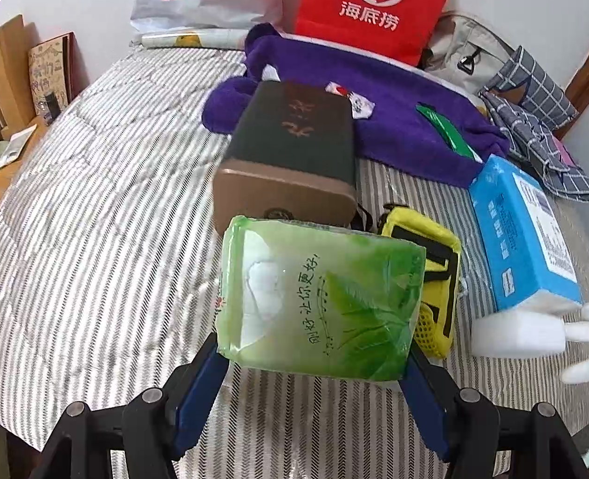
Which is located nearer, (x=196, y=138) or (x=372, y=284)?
(x=372, y=284)

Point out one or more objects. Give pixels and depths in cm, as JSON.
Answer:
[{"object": "green tissue pack", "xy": [322, 299], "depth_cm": 9.1}, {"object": "yellow pouch", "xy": [435, 276], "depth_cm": 18.7}, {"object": "purple towel", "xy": [389, 103], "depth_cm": 34.2}, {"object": "striped bed", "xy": [81, 238], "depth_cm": 17.4}]

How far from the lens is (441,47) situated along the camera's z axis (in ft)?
1.288

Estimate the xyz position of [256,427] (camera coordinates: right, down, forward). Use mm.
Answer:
(-23, 104, 134)

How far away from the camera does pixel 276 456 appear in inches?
4.97

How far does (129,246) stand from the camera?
0.178 meters

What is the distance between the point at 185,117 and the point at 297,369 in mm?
270

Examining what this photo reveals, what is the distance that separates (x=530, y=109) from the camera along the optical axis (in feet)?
1.282

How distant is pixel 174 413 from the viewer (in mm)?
65

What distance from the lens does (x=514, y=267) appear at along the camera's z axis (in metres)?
0.187

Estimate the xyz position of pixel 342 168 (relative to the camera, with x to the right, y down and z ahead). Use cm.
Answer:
(2.7, -4.1, 15.9)

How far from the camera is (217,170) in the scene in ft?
0.481

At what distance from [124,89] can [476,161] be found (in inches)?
16.84

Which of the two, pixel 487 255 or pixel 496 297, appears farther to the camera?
pixel 487 255

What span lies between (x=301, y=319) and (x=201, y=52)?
1.443ft

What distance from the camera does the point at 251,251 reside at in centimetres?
9.3

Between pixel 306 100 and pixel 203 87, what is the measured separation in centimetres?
17.8
